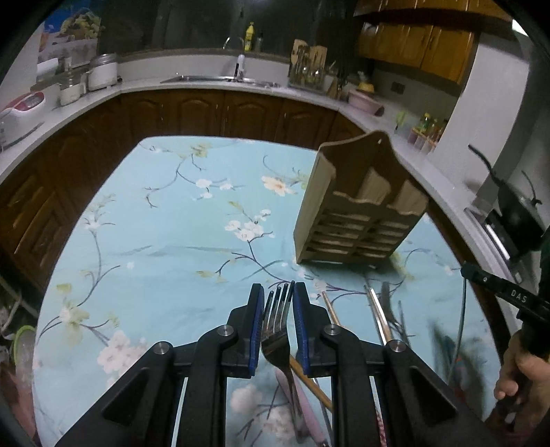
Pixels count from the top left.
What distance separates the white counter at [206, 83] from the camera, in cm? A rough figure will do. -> 104 cm
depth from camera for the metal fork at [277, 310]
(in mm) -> 120 mm
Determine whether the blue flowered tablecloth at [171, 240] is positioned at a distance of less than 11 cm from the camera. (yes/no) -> No
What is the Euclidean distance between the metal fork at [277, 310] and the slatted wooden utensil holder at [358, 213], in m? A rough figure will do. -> 0.16 m
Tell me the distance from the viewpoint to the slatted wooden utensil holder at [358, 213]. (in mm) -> 229 mm
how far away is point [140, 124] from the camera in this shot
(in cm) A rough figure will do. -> 108 cm
